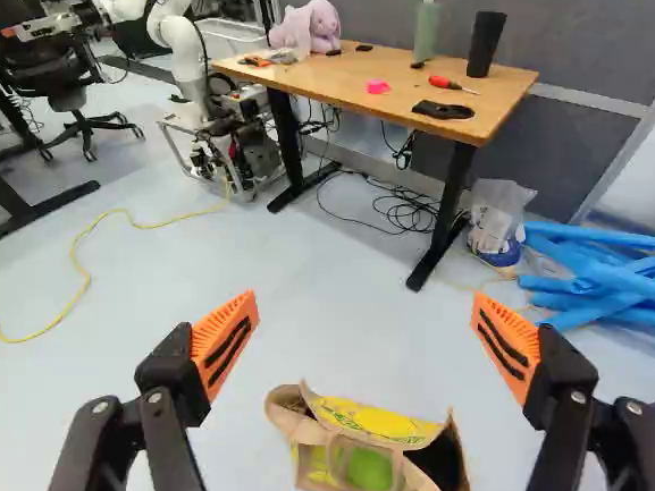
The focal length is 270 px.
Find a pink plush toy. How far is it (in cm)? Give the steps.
Pixel: (309, 28)
Opposite edges: (270, 37), (338, 20)
Size in the image = sqrt((338 - 270)^2 + (37 - 20)^2) = 70 px
True size: about 25.7 cm
Depth = focal length * true size / size in the image = 270 * 25.7 / 70 = 99.1 cm
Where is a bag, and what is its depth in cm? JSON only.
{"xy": [354, 451], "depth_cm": 61.2}
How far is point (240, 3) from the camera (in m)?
4.455
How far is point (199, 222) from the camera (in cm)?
143.7
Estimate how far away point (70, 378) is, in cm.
90.0
